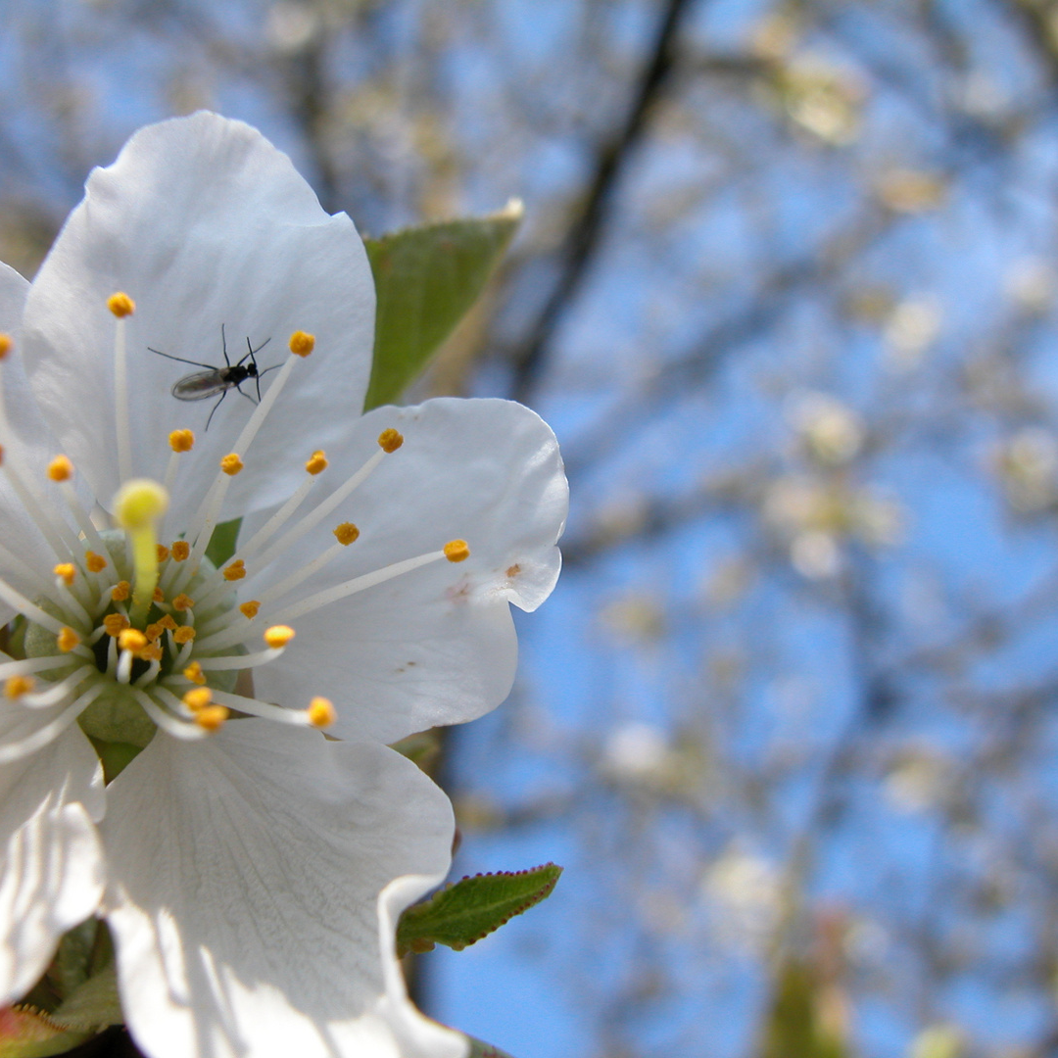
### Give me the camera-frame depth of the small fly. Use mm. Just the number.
47

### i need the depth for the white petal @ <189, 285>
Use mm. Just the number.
45

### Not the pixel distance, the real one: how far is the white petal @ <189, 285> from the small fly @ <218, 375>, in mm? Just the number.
3

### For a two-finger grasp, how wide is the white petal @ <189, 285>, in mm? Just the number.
10

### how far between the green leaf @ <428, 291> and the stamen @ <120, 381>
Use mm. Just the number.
13

